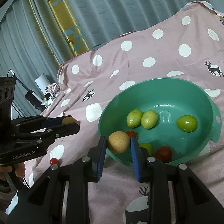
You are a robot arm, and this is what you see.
the depth at the yellow fruit at (118, 144) (mm)?

108

Can you see whether the point at (99, 153) or the point at (126, 182) is farther from the camera?

point at (126, 182)

From where this photo was taken, how far away is the point at (138, 47) (mm)?

501

The point at (110, 87) vs the point at (135, 140), which is nearer the lens?

point at (135, 140)

The point at (110, 183) — depth (mm)?

144

What is the depth value of the point at (178, 151) (mm)?

155

